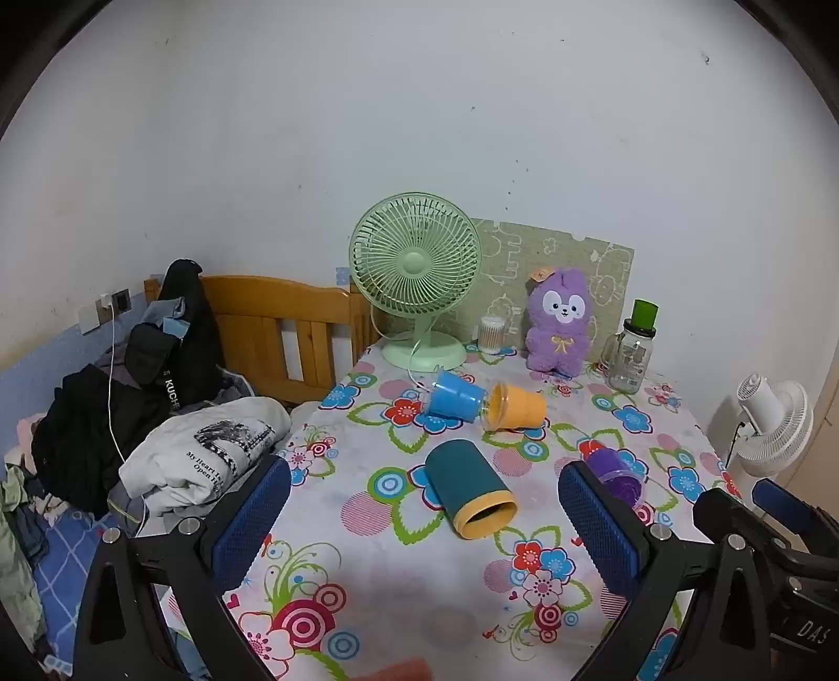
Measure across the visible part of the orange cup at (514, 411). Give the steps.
Actual size ≈ 6.3 cm
Endpoints: (514, 385), (514, 429)
Size in pixels = 429 - 385 = 44 px
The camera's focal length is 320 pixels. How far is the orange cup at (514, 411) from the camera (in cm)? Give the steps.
Depth = focal length * actual size / size in pixels = 320 * 6.3 / 44 = 45.8 cm
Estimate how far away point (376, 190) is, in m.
0.64
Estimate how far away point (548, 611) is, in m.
0.21
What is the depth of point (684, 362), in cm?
63.6
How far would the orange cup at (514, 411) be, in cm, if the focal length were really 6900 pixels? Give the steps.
Depth = focal length * actual size / size in pixels = 6900 * 6.3 / 44 = 988.0 cm
